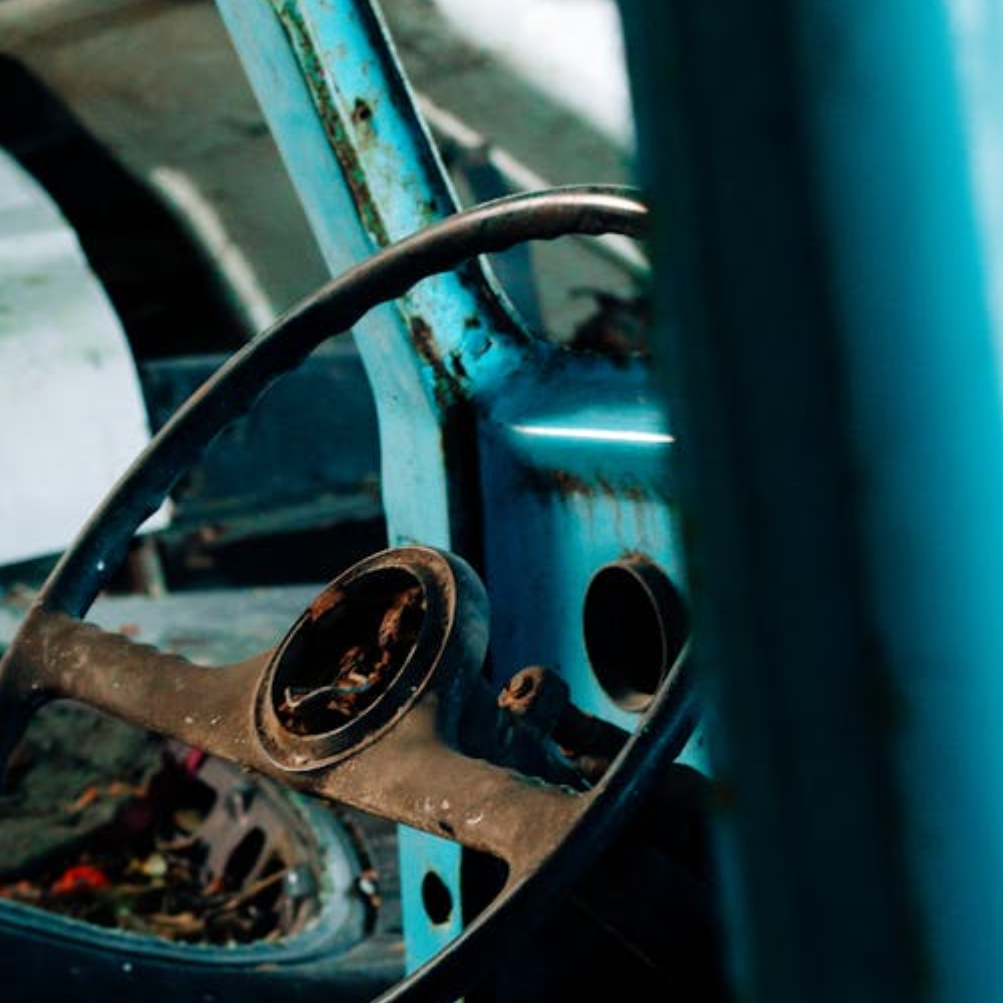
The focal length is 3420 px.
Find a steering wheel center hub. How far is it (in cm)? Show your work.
Pixel: (357, 659)
Endpoints: (273, 757), (443, 557)
Size in pixels = √((443 - 273)² + (757 - 557)²) = 262 px
True size ≈ 10.1 cm
Distance = focal length · true size / size in pixels = 3420 · 10.1 / 262 = 131.8 cm
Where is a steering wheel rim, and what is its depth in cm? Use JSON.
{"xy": [75, 601], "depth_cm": 147.9}
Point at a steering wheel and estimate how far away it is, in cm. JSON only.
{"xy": [305, 695], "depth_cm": 131.7}
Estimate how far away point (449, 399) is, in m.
1.456
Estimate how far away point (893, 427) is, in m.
0.764
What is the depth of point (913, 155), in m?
0.759
